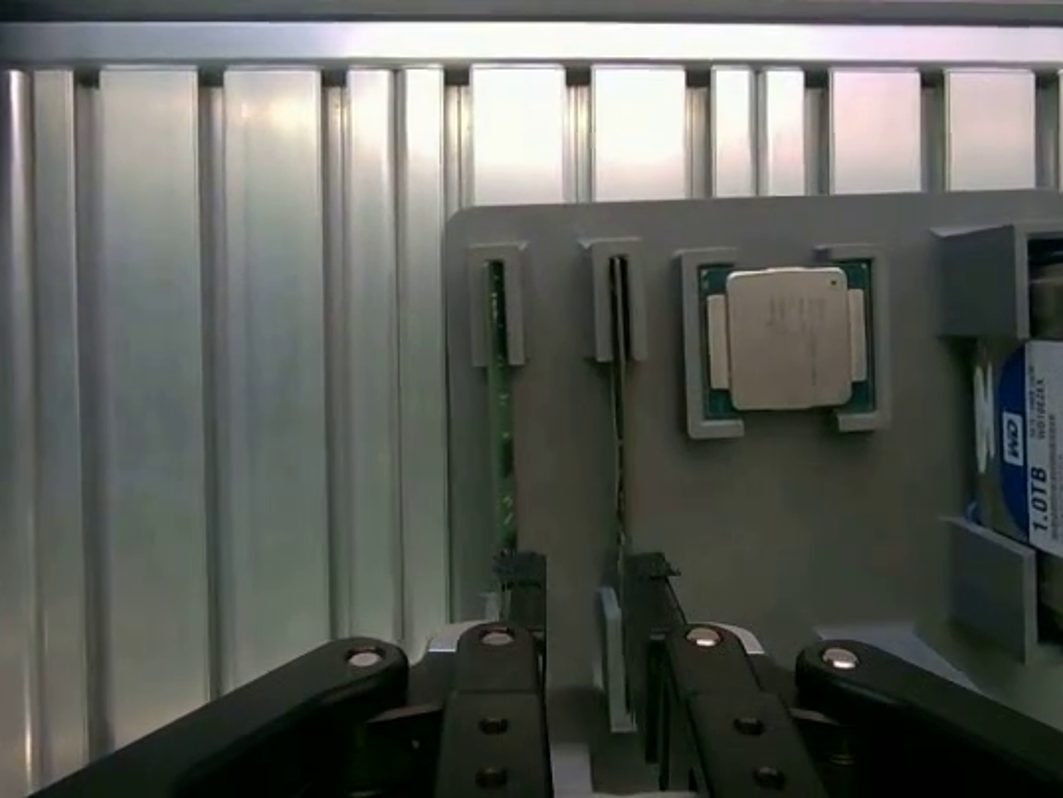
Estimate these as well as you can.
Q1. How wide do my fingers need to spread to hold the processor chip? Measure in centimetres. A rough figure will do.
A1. approx. 4 cm

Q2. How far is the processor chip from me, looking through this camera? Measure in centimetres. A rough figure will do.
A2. approx. 24 cm

